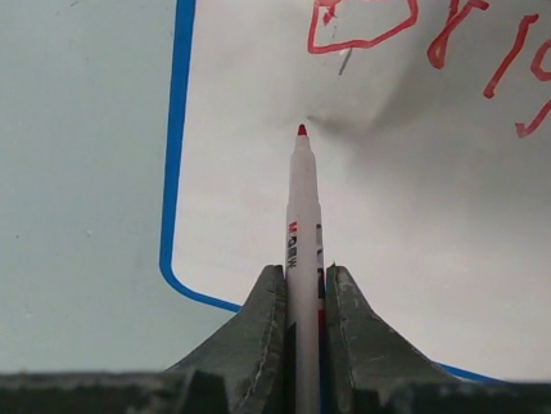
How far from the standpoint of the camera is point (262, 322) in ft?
0.329

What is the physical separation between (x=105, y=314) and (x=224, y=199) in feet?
0.362

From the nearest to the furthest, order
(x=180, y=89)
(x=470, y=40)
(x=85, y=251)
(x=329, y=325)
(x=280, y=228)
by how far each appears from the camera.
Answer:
(x=329, y=325), (x=470, y=40), (x=180, y=89), (x=280, y=228), (x=85, y=251)

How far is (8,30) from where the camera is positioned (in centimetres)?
29.5

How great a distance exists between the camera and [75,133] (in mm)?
290

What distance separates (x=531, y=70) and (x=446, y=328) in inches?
4.94

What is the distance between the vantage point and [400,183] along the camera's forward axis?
19.1 cm

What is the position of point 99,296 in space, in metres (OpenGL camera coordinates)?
(-0.088, -0.045, -0.283)

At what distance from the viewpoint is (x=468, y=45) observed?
15.3 centimetres

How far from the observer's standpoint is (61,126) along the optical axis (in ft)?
0.952

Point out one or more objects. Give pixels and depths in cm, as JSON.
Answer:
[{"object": "blue-rimmed white board", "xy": [533, 238], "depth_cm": 19.4}]

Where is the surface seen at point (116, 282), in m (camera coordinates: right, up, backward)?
(-0.080, -0.038, -0.283)

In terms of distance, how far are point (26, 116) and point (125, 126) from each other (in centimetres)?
5.0

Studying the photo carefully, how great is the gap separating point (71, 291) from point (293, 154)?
0.165m

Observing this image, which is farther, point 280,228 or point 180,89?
point 280,228

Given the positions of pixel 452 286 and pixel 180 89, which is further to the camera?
pixel 452 286

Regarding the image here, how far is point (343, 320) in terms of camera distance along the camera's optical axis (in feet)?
0.329

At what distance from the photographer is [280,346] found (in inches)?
3.52
